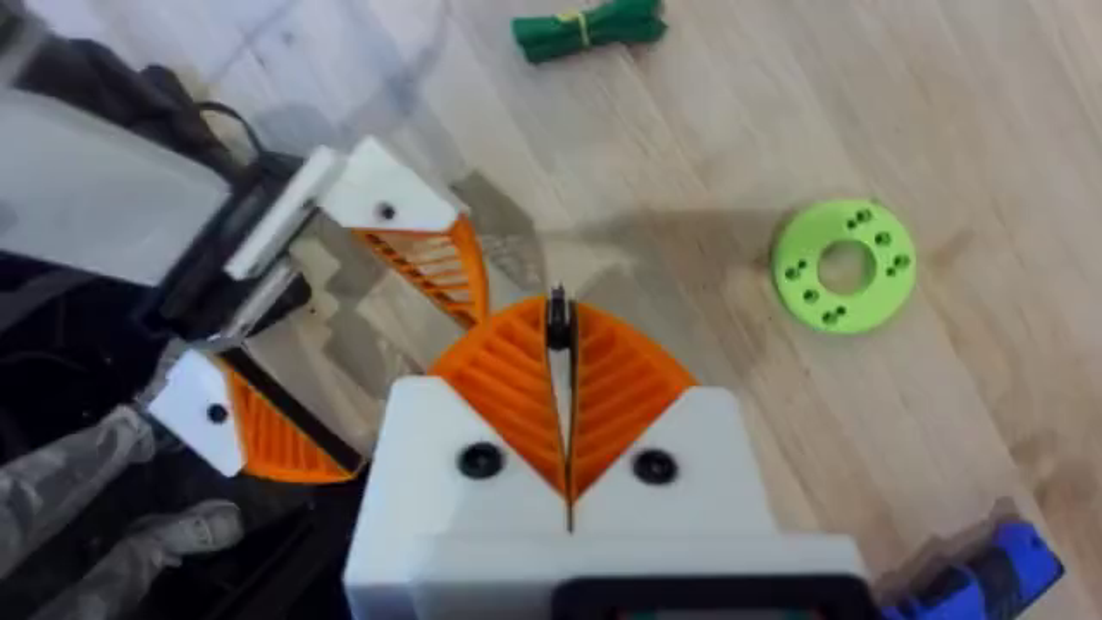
How wide is the lime-green disc from the gripper's point of view? Round it. Use a full sentence.
=> In reality, the lime-green disc is 9 cm wide.
What distance is the lime-green disc from the camera at? Round it. Use a full sentence.
=> Relative to the camera, the lime-green disc sits at a depth of 41 cm.
